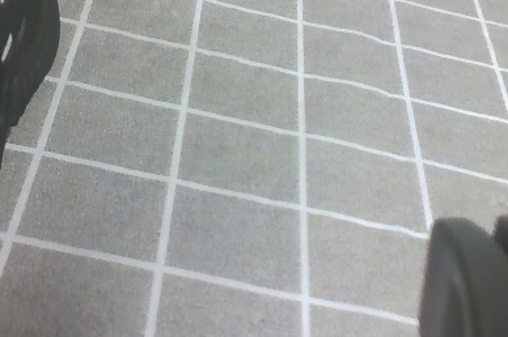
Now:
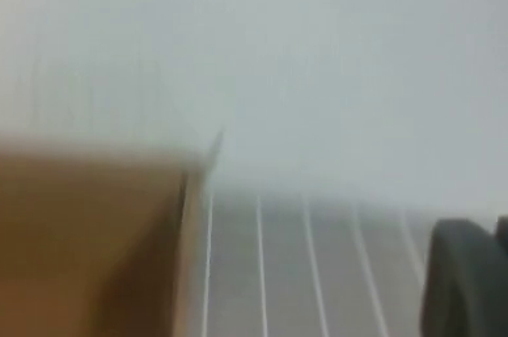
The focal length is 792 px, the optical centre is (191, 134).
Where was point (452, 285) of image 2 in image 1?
on the gripper
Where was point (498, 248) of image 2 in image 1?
on the gripper
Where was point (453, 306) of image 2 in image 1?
on the gripper
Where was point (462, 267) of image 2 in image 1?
on the gripper
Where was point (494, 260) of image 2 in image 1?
on the gripper
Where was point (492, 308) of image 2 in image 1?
on the gripper
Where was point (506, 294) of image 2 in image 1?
on the gripper
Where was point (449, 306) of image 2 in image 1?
on the gripper
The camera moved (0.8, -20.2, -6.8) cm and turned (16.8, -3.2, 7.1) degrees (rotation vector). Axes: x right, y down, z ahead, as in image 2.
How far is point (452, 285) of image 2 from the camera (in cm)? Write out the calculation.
Same point in image 1: it moves with the camera, so can't triangulate
Depth ~ 10.5 cm
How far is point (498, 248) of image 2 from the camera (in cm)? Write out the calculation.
Same point in image 1: it moves with the camera, so can't triangulate
Depth ~ 10.4 cm
